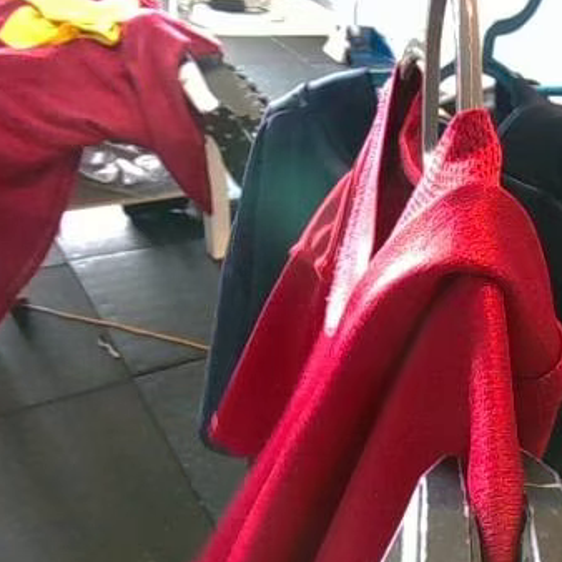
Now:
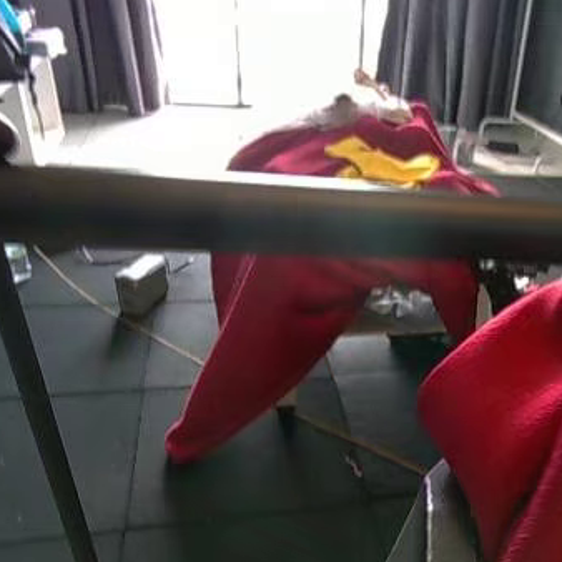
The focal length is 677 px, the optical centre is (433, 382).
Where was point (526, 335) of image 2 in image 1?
on the gripper
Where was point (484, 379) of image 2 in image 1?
on the gripper
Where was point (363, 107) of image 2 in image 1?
out of view
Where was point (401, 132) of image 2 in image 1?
out of view
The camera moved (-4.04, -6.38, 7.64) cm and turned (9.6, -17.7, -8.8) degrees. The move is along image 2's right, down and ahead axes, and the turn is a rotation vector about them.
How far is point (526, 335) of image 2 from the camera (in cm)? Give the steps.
Match in image 1: it moves with the camera, so can't triangulate
Estimated depth ≈ 8.8 cm
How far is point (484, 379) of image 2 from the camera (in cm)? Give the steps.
Match in image 1: it moves with the camera, so can't triangulate
Estimated depth ≈ 8.7 cm
